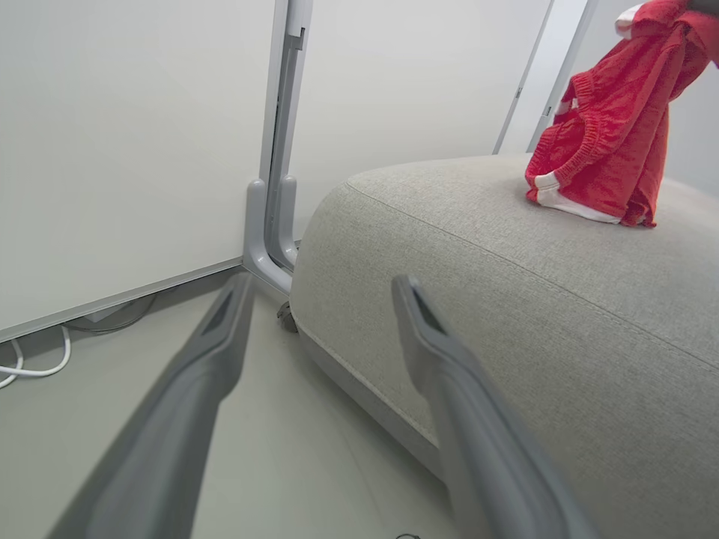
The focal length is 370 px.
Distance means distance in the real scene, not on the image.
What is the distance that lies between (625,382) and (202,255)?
2.039 ft

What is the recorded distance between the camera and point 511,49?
1.152 metres

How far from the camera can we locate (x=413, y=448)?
1.522ft

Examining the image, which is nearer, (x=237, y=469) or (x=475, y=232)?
(x=475, y=232)

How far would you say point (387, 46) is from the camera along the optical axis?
0.746 metres

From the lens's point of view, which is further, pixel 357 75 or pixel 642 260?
pixel 357 75

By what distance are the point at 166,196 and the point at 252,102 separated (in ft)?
0.681

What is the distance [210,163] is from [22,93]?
25.5cm

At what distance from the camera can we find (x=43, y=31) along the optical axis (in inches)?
13.52

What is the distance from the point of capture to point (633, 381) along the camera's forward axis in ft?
0.919

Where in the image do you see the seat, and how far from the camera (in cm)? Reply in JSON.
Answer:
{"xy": [531, 299], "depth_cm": 32.3}

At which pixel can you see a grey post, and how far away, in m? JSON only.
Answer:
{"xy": [275, 186], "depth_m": 0.716}

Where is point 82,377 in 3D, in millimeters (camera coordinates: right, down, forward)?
(-406, 159, 506)

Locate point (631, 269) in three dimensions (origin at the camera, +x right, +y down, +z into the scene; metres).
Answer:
(0.236, -0.001, 0.327)

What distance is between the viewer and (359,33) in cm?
67.9

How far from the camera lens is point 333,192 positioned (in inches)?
18.74

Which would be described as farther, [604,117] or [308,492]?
[308,492]

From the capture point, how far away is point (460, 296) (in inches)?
13.91

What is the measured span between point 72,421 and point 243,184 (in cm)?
44.1
